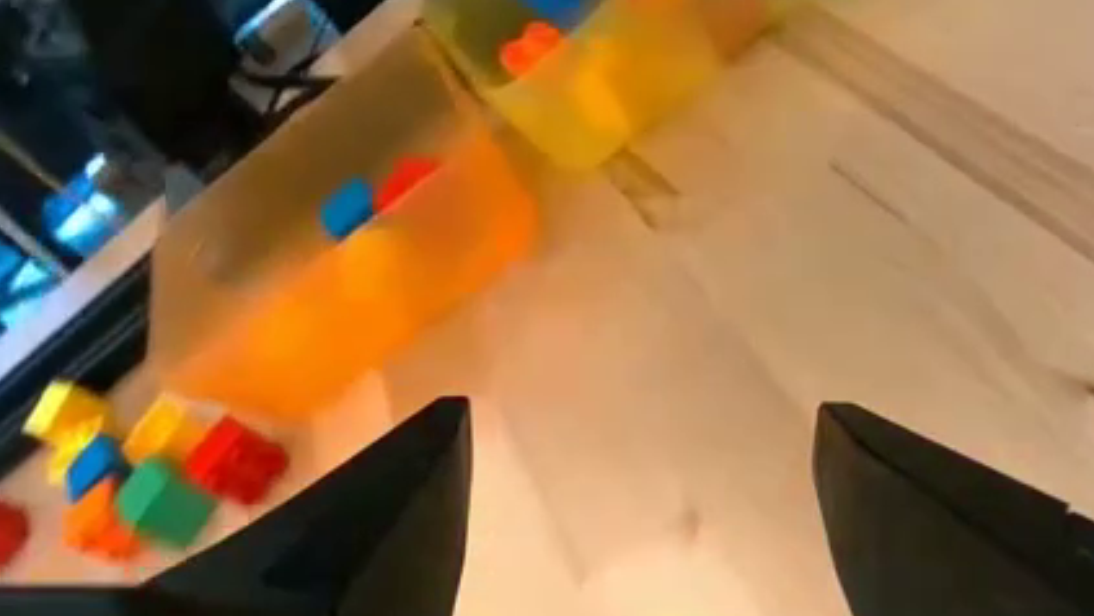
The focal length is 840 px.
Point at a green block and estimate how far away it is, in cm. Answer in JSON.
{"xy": [166, 508], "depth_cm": 38.9}
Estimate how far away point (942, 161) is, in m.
0.292
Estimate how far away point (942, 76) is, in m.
0.312
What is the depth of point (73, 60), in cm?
39.6
